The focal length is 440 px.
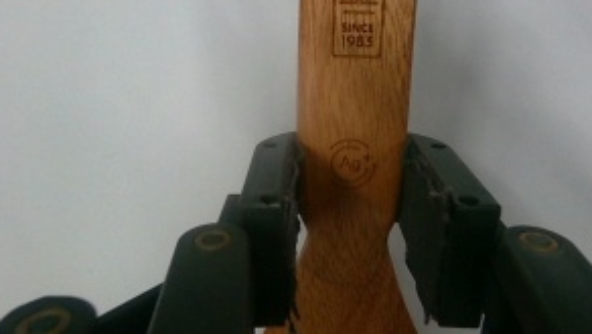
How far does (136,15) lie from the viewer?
16.3 cm

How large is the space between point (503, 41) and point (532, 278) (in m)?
0.116

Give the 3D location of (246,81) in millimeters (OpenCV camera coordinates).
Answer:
(-18, -31, 158)

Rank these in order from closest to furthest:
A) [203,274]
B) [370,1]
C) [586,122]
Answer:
[203,274] < [370,1] < [586,122]

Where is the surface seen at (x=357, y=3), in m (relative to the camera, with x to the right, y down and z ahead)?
(0.012, -0.032, 0.086)

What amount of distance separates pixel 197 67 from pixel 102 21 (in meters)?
0.041

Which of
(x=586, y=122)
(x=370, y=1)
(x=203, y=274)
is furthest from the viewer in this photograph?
(x=586, y=122)

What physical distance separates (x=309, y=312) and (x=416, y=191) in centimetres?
3.6

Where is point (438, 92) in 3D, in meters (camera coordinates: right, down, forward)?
(0.050, -0.026, 0.153)

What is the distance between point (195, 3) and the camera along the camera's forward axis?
0.161 meters

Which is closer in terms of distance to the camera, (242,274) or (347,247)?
(242,274)

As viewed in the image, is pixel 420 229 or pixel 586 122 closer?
pixel 420 229

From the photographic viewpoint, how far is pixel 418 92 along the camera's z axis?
154 mm

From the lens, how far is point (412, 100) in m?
0.153

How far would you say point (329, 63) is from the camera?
8.9 cm

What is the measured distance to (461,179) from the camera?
8.2cm

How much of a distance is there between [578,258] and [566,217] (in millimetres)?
94

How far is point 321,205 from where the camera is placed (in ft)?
0.316

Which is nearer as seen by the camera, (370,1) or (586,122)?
(370,1)

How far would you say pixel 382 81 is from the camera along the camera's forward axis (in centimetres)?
9.0

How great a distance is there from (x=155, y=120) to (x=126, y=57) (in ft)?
0.086

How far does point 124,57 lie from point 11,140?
52mm

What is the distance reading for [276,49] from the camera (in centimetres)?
15.8
